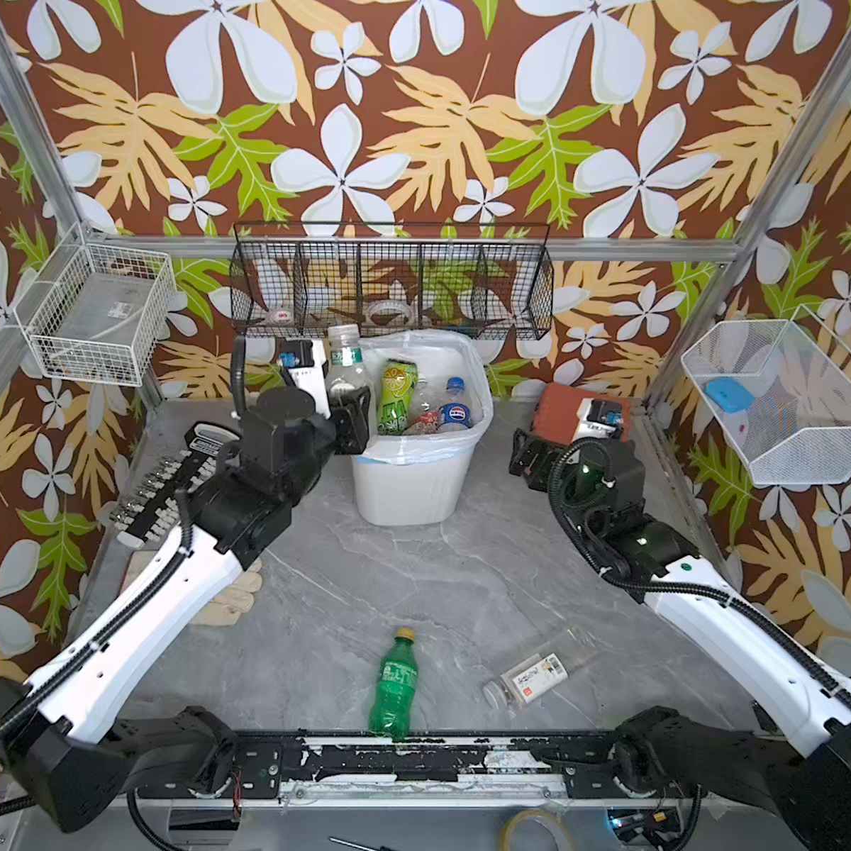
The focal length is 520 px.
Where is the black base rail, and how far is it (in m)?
(639, 763), 0.662 m
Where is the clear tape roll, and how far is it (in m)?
(382, 312), 0.998 m
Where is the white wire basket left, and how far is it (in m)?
(96, 313), 0.863 m
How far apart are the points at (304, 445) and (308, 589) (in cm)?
50.5
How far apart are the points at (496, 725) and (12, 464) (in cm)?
83.2
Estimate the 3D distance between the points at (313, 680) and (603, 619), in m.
0.508
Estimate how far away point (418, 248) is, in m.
0.927
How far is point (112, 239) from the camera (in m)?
0.941
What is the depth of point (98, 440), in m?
1.028
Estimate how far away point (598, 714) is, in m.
0.806
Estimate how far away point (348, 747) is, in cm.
78.6
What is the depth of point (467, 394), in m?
0.912
